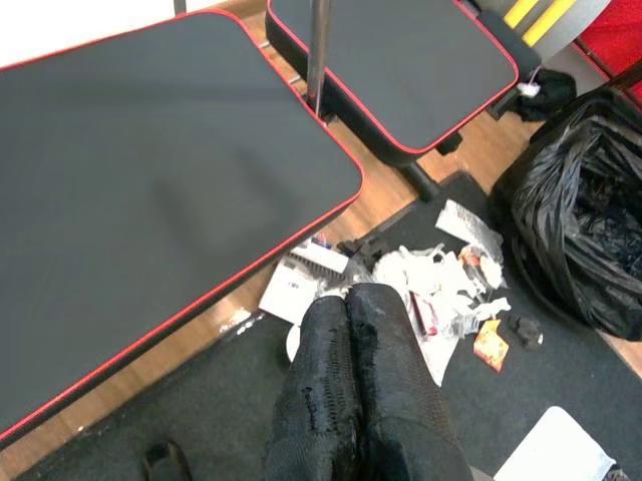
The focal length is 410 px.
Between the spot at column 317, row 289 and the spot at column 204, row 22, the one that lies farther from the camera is the spot at column 317, row 289.
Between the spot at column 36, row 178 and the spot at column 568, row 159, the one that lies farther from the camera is the spot at column 568, row 159.
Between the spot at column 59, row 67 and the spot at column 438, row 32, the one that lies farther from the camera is the spot at column 438, row 32.
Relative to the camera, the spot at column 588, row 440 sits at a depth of 38.0 inches.
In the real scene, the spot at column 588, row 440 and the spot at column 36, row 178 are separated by 46.8 inches, point to point.
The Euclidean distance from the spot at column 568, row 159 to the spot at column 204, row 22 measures 32.9 inches.
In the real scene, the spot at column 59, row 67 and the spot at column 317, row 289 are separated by 23.0 inches, point to point.
